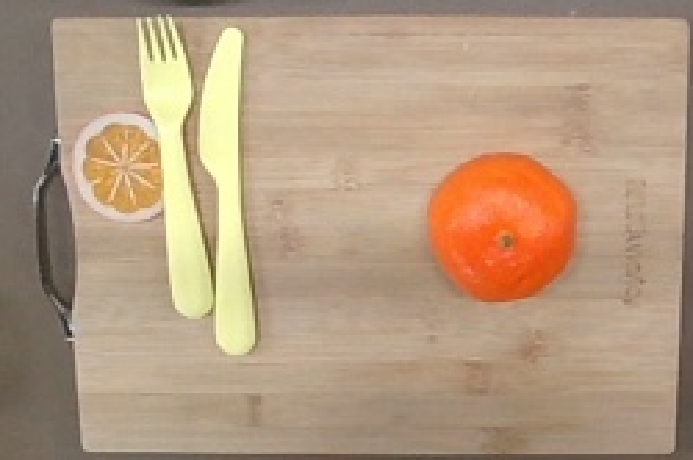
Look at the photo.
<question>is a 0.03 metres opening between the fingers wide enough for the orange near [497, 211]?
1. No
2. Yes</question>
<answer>1.</answer>
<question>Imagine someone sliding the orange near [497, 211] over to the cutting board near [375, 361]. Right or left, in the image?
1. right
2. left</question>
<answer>2.</answer>
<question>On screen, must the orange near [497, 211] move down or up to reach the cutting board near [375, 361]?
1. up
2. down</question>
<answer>2.</answer>
